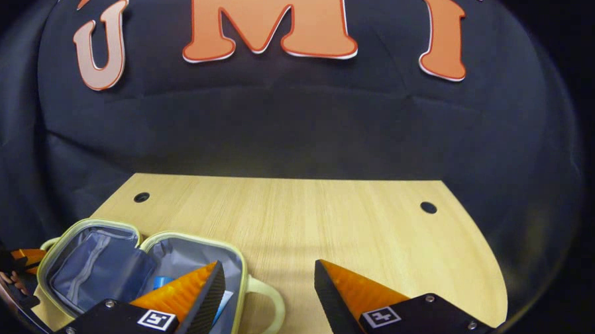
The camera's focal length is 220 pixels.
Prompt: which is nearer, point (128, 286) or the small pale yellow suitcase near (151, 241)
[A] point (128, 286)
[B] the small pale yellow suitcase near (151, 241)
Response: [A] point (128, 286)

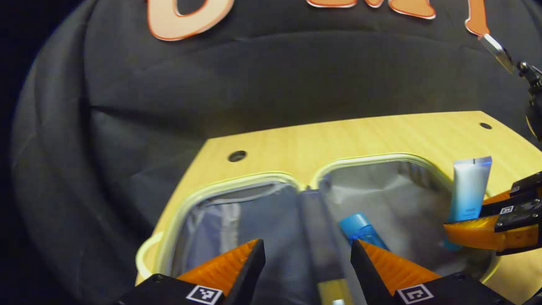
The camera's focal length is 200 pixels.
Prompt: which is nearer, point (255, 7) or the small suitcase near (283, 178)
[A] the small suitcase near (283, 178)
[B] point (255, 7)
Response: [A] the small suitcase near (283, 178)

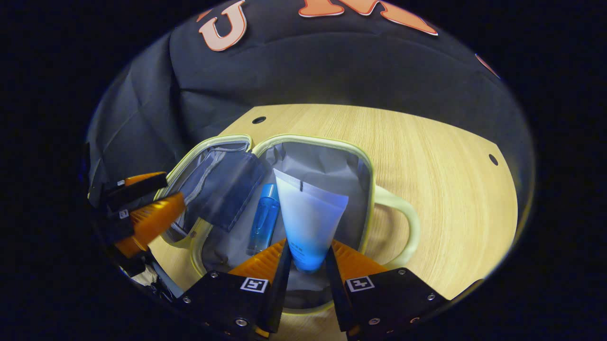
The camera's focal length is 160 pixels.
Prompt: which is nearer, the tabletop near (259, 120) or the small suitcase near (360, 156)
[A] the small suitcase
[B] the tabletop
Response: [A] the small suitcase

